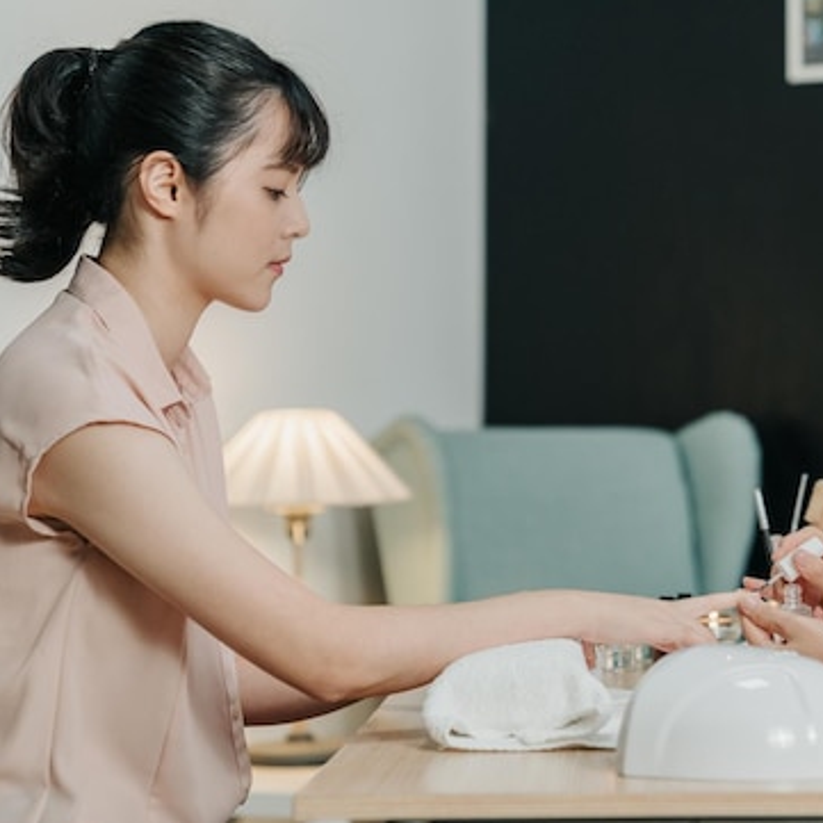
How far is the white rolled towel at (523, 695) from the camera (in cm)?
160.2
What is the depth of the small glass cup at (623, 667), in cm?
197.9
